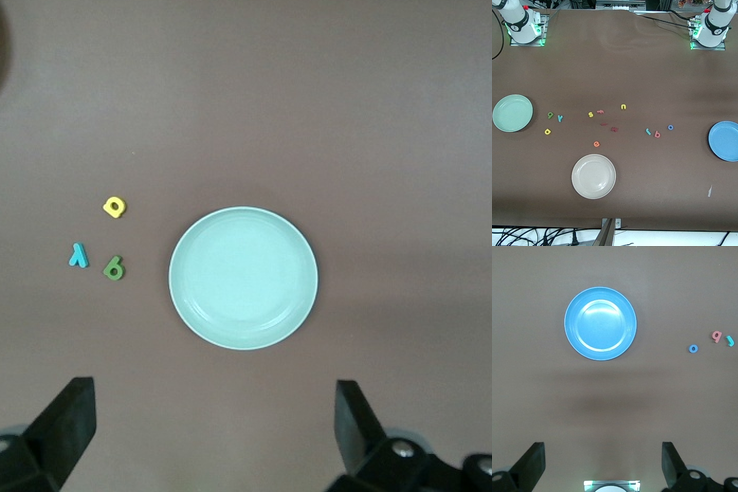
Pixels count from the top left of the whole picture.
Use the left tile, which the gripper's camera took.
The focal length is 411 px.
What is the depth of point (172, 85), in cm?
52.2
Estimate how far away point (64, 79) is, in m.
0.524
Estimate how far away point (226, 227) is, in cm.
55.1
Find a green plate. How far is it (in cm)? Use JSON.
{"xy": [243, 276], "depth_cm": 56.7}
